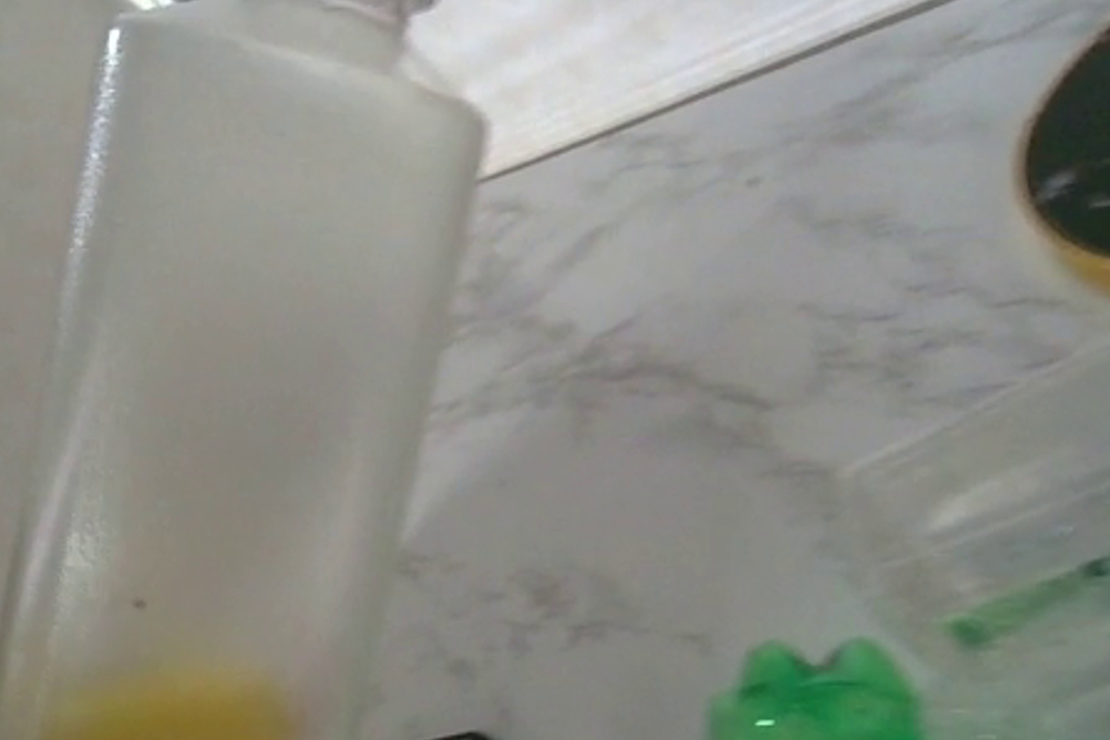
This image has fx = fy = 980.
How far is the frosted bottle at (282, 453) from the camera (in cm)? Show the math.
Actual span ≈ 5.3 cm
Edge pixels: (46, 410), (412, 478)
Apparent span = sqrt((412 - 46)^2 + (478 - 410)^2) = 372 px
Distance from the camera = focal length * actual span / apparent span = 980 * 5.3 / 372 = 14.0 cm
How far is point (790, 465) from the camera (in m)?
0.389
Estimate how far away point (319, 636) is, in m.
0.148
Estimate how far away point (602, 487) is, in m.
0.469
